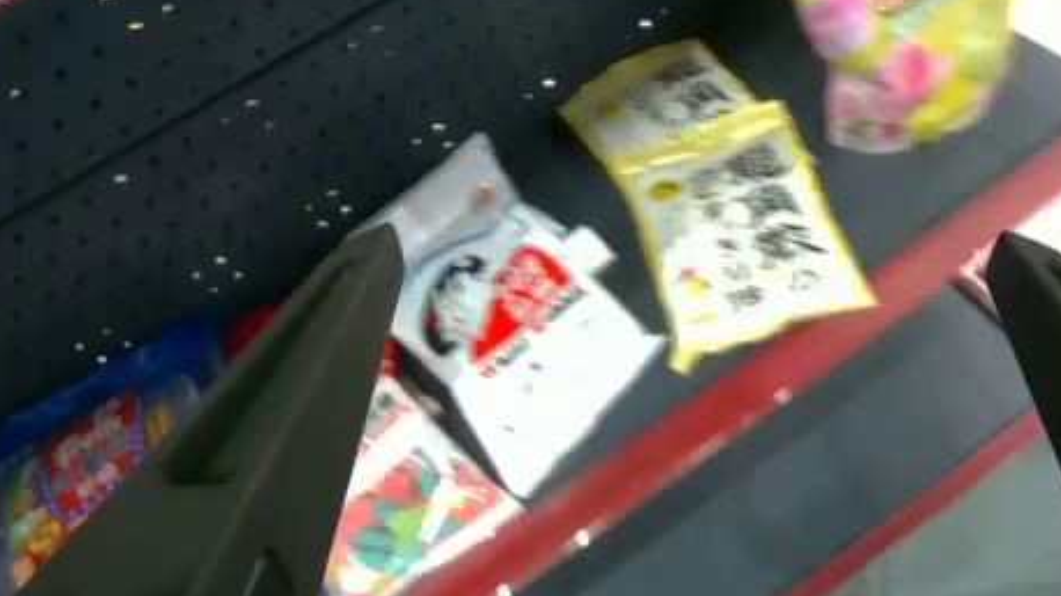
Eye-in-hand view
<question>Seen from the wrist camera, is moving the crinkled white bag at <520, 311> toward the flat yellow sachet a move to the right or to the left?
[A] right
[B] left</question>
<answer>A</answer>
<question>Would the flat yellow sachet turn out too wide for fingers spreading to 7 cm?
[A] Yes
[B] No</question>
<answer>A</answer>
